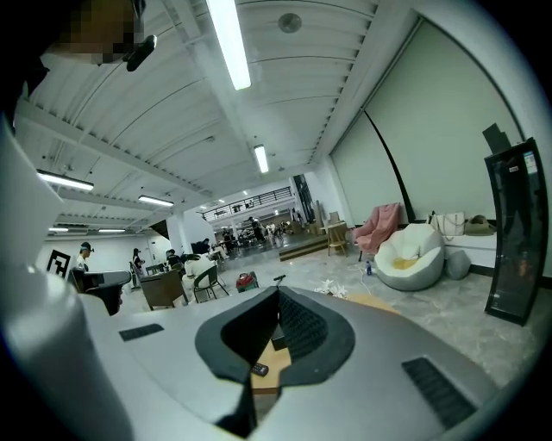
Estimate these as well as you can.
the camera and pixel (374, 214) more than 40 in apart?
yes
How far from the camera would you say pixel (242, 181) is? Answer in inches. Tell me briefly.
The z-distance from the camera to pixel (242, 181) is 166.0 in.
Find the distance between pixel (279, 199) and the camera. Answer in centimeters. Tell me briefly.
Pixel (279, 199) lies at roughly 563.3 cm from the camera.
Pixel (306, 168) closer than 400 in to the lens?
yes
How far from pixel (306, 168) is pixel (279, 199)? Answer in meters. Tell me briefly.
Between pixel (279, 199) and pixel (306, 168), the distance is 1.826 m.
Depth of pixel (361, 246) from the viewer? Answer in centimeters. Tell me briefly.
The estimated depth of pixel (361, 246) from the camera is 187.3 cm.
